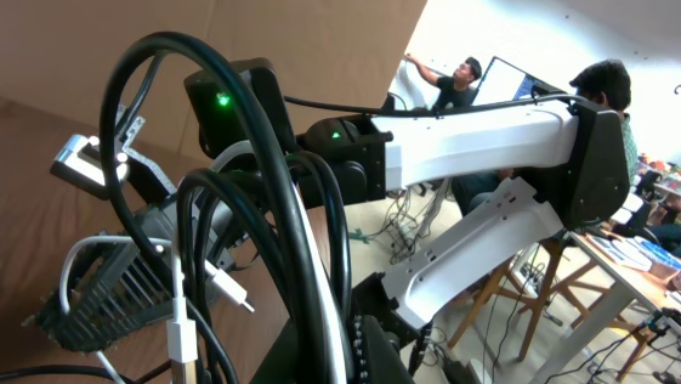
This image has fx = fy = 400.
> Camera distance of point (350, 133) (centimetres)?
Its depth is about 33.0 cm.
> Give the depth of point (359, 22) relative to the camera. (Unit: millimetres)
It's about 827 mm away.
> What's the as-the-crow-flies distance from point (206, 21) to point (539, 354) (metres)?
It's about 2.468 m.
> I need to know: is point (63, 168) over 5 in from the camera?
yes
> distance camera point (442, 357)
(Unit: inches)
78.4 in or so.
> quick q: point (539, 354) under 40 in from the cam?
no
